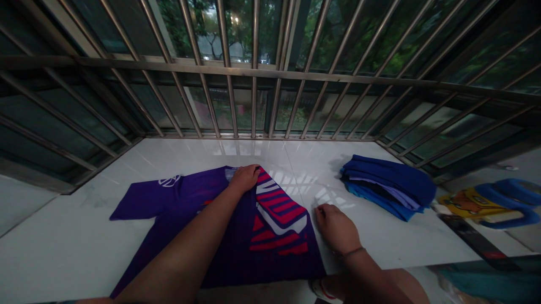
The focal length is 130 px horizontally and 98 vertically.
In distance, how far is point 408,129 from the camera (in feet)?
2.358

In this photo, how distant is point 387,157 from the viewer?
76.8 cm

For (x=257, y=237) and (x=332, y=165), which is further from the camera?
(x=332, y=165)

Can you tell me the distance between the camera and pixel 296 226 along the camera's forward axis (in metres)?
0.393

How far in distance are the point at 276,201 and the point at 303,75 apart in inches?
25.06

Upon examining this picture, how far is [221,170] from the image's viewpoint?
0.568m

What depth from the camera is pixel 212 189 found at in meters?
0.483

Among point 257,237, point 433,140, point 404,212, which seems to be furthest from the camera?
point 433,140

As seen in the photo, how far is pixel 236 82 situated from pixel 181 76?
0.207 metres

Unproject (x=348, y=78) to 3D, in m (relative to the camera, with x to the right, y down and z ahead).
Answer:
(0.331, -0.370, 0.531)

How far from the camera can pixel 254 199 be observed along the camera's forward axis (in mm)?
464

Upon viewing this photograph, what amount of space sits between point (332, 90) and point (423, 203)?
2.137 ft

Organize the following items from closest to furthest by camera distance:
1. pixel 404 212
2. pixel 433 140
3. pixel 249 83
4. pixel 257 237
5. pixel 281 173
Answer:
1. pixel 257 237
2. pixel 404 212
3. pixel 249 83
4. pixel 433 140
5. pixel 281 173

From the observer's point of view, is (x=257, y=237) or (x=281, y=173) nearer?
(x=257, y=237)

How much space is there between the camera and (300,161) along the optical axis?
0.987 metres

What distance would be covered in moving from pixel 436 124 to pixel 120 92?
1452 mm

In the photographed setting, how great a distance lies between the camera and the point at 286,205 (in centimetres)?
45.3

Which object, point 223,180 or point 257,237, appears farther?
point 223,180

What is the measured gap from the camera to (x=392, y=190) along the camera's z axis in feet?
1.436

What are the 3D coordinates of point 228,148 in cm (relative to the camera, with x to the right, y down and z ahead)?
(-25.2, 0.5, 87.1)

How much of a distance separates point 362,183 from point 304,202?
0.240 m

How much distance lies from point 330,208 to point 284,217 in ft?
0.487

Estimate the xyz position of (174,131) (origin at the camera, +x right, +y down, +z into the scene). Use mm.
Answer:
(-562, -128, 798)
